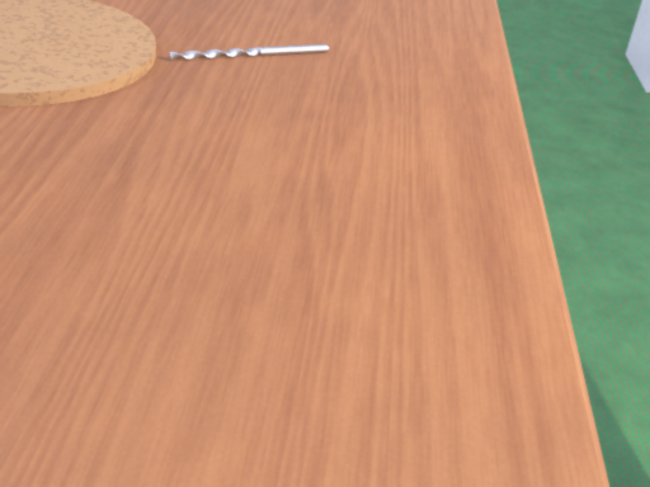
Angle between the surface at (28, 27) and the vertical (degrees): 90
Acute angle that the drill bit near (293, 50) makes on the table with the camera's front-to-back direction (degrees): 61
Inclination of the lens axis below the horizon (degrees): 32
